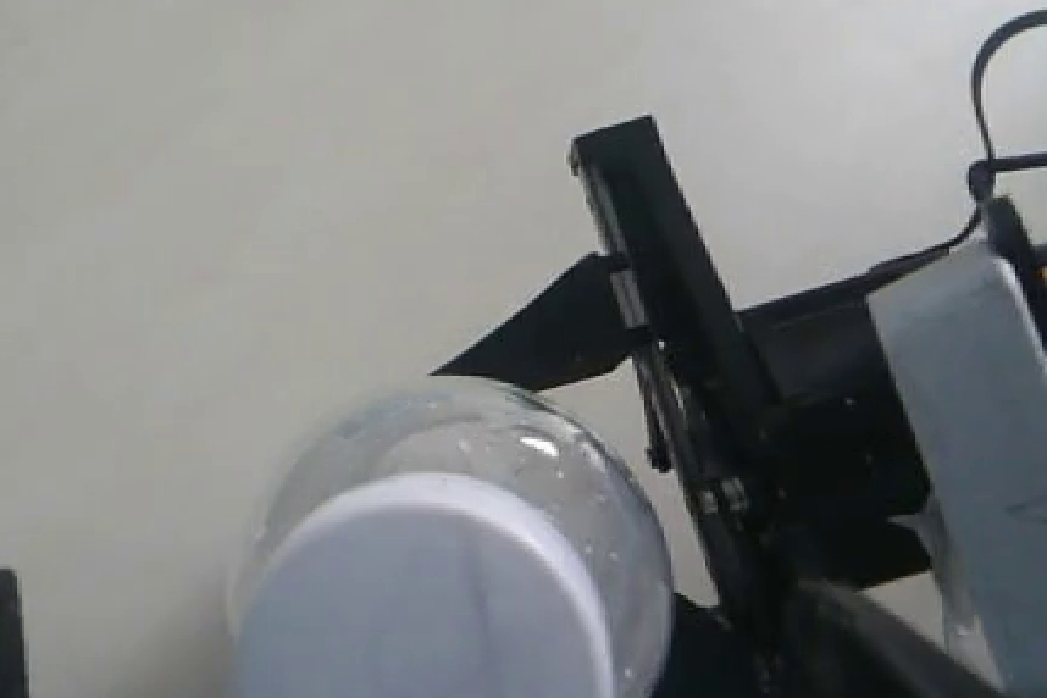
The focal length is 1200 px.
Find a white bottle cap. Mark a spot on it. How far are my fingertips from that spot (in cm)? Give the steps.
Where the fingertips would meet: at (419, 666), depth ~ 12.0 cm
White bottle cap: at (425, 674), depth ~ 11.0 cm
Ahead = object depth - fingertip depth = 11.0 - 12.0 = -1.0 cm
Right of the fingertips ~ 0.0 cm
Down from the fingertips ~ -0.2 cm
Total distance = sqrt(ahead**2 + right**2 + down**2) = sqrt((-1.0)**2 + 0.0**2 + (-0.2)**2) = 1.0 cm
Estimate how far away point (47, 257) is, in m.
0.352
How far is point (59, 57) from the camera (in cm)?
37.1
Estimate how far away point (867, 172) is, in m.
0.398
